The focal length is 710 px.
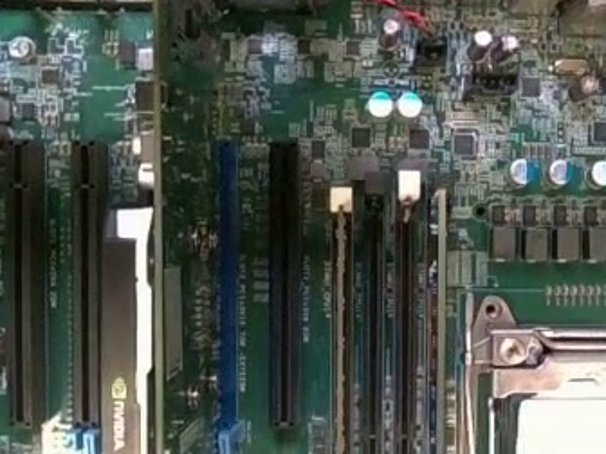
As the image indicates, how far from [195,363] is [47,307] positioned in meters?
0.070

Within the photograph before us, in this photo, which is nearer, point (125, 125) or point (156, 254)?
point (156, 254)

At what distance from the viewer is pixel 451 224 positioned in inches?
8.99

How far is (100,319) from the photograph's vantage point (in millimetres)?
228

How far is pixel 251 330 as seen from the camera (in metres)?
0.232

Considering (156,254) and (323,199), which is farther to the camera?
(323,199)

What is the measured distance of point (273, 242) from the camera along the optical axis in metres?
0.229

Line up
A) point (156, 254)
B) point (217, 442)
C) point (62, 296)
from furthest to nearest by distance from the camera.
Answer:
1. point (62, 296)
2. point (217, 442)
3. point (156, 254)

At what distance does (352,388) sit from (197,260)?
6.9cm

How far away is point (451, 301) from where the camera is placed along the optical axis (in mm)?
227

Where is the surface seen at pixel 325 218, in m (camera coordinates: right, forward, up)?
(0.008, 0.232, 0.002)

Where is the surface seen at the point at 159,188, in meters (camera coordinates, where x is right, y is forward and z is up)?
(-0.031, 0.163, 0.008)

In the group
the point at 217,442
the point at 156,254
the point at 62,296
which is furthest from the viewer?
the point at 62,296

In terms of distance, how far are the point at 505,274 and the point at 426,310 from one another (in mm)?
29

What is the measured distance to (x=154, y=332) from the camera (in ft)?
0.534

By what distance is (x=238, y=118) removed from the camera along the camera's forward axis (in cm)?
23.5

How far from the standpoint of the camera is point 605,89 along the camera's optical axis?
8.93 inches

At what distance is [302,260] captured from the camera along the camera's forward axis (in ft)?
0.757

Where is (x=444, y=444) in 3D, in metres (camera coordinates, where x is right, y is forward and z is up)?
(0.046, 0.223, -0.071)

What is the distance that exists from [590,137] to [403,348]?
0.093 metres

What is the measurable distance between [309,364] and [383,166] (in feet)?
0.225

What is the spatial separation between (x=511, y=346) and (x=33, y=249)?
0.503 feet

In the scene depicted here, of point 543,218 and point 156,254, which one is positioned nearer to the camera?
point 156,254
